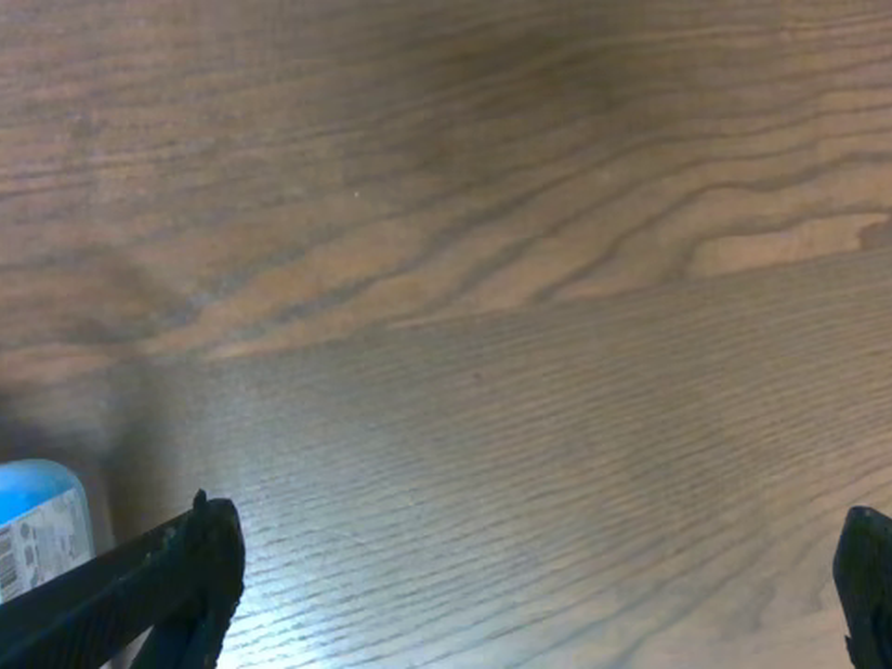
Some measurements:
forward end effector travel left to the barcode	7.6 centimetres
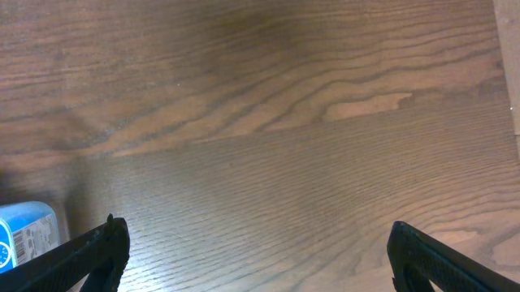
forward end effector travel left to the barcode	7.3 centimetres
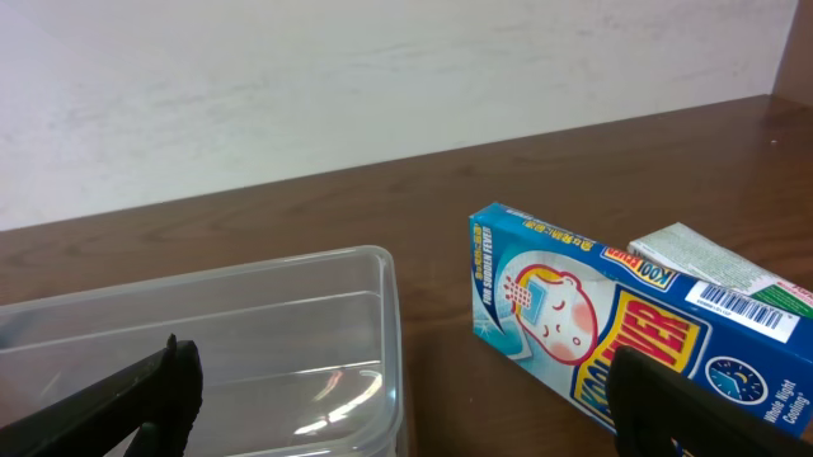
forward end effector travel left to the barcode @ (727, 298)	7.1 centimetres
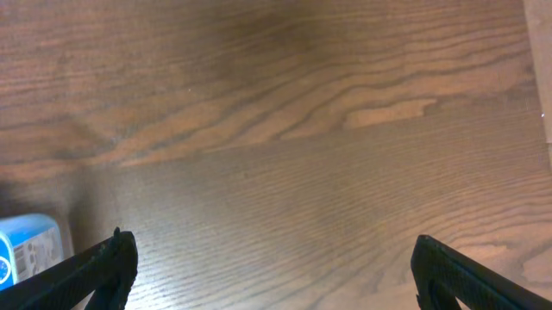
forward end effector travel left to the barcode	7.3 centimetres
